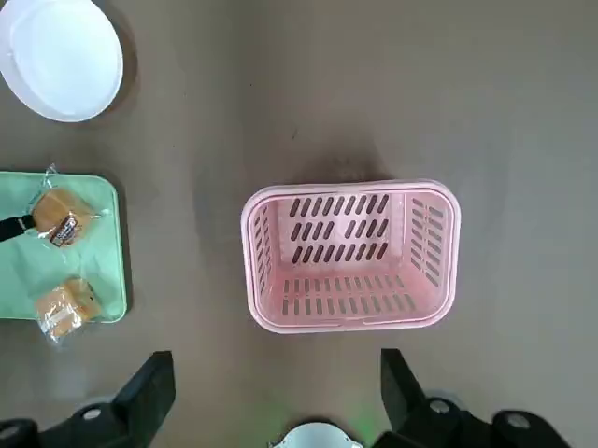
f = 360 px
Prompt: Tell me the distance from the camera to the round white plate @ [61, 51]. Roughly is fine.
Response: 54 centimetres

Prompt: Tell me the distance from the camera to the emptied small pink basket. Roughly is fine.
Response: 62 centimetres

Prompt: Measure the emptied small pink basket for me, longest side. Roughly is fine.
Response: 27 centimetres

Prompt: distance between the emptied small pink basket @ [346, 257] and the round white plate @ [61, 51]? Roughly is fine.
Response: 54 centimetres

